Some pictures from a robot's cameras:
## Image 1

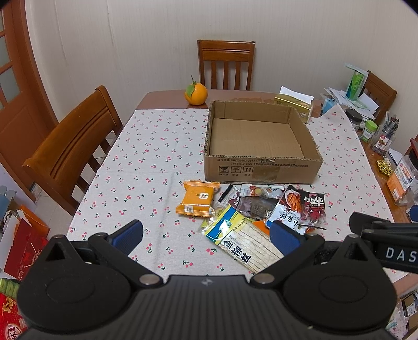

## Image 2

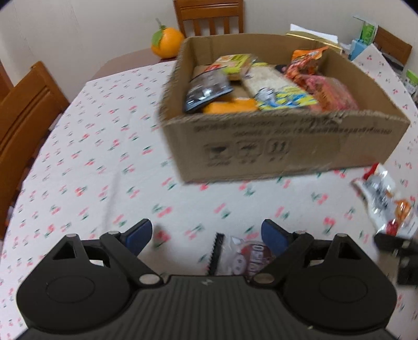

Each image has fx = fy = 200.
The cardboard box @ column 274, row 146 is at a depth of 14.4 cm.
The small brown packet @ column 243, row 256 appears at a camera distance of 14.0 cm.
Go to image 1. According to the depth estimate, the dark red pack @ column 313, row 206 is 32.3 cm from the camera.
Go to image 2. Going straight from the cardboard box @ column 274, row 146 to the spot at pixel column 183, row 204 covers 9.5 cm.
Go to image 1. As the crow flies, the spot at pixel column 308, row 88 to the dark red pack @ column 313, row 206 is 136.7 cm.
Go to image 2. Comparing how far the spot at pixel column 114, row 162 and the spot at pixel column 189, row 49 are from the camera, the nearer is the spot at pixel column 114, row 162.
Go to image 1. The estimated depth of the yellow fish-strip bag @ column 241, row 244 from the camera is 30.1 cm.
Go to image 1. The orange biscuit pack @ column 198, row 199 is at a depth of 35.6 cm.
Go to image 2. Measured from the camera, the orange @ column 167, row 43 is 35.5 cm away.
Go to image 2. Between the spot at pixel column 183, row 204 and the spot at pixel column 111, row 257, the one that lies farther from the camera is the spot at pixel column 183, row 204.
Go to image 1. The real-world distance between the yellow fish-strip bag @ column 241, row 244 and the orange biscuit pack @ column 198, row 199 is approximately 11.3 cm.
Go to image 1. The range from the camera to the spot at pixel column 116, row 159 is 48.2 cm.
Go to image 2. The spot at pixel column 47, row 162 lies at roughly 23.8 cm from the camera.
